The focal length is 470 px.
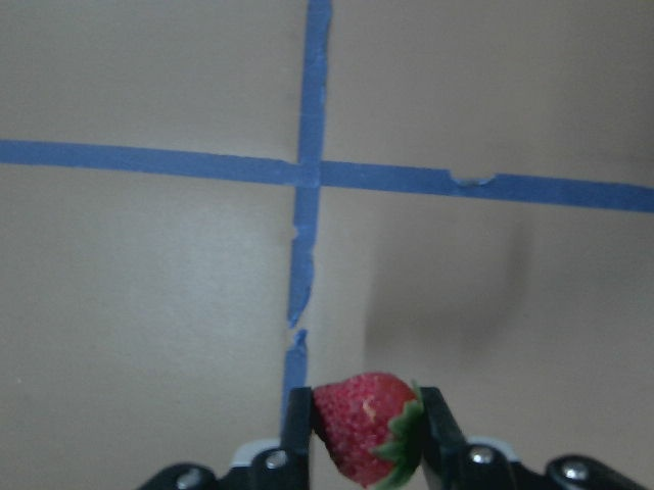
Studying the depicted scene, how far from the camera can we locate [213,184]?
0.594 feet

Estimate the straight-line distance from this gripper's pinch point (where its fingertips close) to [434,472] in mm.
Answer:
34

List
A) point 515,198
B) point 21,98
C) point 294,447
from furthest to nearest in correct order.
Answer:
point 21,98 → point 515,198 → point 294,447

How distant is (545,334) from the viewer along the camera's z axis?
17.1 cm

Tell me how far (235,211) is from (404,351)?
0.083 meters

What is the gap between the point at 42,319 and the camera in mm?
199

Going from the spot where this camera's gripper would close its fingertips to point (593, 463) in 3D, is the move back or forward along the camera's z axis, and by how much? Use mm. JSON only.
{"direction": "back", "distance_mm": 57}

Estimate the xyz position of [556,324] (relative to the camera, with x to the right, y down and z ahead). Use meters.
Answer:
(0.082, 0.028, 0.170)

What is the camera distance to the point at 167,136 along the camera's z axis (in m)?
0.181

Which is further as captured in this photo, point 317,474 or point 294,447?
point 317,474

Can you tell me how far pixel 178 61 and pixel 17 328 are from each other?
0.131 meters

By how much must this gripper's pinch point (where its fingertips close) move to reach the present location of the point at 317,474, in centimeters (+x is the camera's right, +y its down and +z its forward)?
(-1.7, 3.4, 3.0)

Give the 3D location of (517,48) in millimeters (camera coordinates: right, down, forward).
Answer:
(65, -68, 162)

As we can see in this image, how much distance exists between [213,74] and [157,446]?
152 millimetres

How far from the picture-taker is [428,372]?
17.7cm

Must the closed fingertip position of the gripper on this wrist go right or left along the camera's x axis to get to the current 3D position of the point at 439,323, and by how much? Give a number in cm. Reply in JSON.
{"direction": "right", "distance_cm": 2.9}

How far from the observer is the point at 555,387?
172mm

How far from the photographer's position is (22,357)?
7.97 inches

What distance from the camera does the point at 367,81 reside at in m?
0.169

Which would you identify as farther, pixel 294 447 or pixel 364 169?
pixel 364 169

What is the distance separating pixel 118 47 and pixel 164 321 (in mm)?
107

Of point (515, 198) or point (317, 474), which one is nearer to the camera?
point (515, 198)

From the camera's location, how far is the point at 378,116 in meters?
0.170

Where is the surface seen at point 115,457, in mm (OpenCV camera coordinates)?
(-90, 90, 201)

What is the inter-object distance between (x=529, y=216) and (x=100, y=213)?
163 millimetres

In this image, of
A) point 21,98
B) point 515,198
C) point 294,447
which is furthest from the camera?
point 21,98

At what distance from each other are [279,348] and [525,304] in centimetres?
9.3
